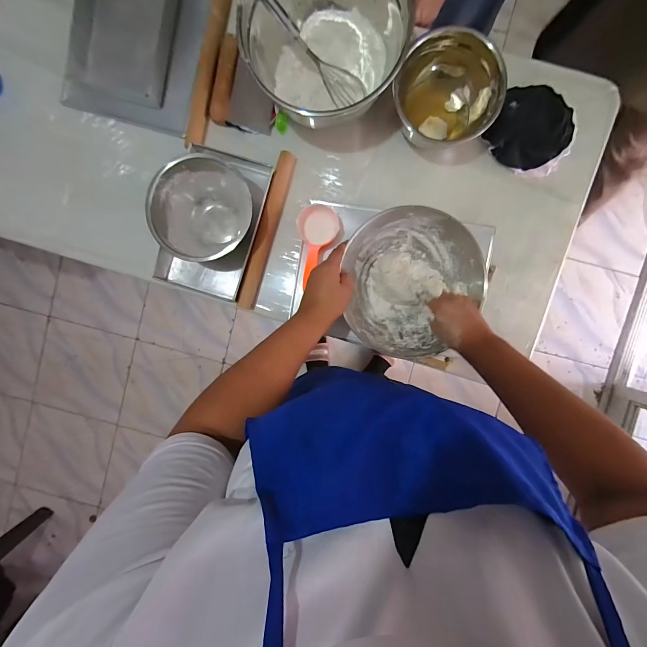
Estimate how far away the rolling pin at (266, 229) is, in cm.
58.9
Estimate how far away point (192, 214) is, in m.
0.504
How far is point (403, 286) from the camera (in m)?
0.491
